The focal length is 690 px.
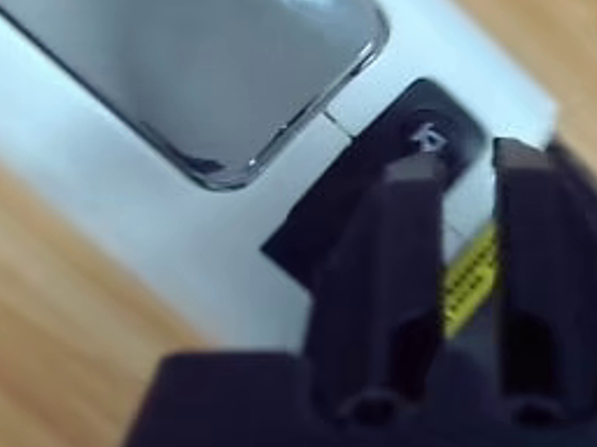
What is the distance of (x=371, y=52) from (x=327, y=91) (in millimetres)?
12

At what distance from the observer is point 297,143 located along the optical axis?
0.136 meters

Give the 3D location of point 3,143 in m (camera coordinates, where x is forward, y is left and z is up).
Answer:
(0.152, 0.057, 0.016)

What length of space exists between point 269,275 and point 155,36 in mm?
50

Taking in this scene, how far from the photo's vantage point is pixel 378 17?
0.140 meters

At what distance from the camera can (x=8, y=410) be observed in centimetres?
35.4

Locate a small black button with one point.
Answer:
[418,143]

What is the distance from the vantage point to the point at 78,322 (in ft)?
1.166

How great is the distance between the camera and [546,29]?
0.360 meters

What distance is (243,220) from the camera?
0.138 metres

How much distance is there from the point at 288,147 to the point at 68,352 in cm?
25.2

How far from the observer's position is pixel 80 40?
0.455 ft

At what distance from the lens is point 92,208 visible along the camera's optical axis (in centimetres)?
14.8

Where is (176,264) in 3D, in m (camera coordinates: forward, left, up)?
(0.144, 0.023, -0.008)
